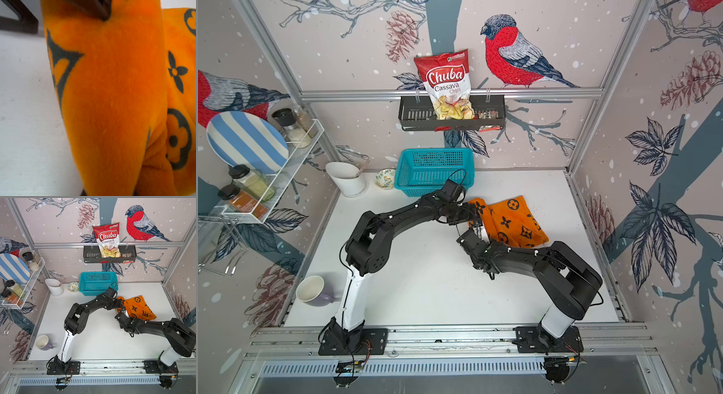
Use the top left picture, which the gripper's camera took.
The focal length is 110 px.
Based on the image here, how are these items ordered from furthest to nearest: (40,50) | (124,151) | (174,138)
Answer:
(40,50) > (174,138) > (124,151)

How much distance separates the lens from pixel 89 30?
6.9cm

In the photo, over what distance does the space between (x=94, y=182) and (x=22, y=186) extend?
88 millimetres

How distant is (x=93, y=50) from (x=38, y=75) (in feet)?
0.31

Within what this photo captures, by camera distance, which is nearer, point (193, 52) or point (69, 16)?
point (69, 16)

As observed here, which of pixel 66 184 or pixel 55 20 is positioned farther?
pixel 66 184

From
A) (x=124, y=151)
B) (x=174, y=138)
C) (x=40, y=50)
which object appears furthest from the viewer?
(x=40, y=50)

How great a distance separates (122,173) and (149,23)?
8.9 centimetres

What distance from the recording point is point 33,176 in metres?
0.11

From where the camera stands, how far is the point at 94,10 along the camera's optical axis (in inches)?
2.63

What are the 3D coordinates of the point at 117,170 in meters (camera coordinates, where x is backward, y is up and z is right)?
(-0.062, -0.038, 0.011)

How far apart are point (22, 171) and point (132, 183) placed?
0.346ft

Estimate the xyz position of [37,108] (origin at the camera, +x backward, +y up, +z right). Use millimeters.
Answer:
(-126, -11, -65)

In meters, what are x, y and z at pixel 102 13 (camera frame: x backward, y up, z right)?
(-0.066, 0.048, 0.003)

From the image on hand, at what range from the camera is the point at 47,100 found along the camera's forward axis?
0.425ft

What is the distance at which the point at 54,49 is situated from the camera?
2.98 inches

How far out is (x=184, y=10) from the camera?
0.15 metres

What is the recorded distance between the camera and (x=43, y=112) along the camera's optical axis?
0.13 m

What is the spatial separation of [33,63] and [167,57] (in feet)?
0.55

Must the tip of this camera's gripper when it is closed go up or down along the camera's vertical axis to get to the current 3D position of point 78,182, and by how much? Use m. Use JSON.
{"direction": "down", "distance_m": 0.031}

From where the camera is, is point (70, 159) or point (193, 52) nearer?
point (70, 159)

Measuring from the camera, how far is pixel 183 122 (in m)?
0.11

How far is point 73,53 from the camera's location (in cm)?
7.0

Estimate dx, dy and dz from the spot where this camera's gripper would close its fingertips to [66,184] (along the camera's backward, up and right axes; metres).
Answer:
(-0.019, -0.031, -0.041)

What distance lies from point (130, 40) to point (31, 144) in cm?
12.7

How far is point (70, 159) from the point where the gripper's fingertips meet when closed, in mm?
47

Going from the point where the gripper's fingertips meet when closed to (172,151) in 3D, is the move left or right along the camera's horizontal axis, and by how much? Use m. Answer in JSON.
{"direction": "right", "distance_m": 0.070}
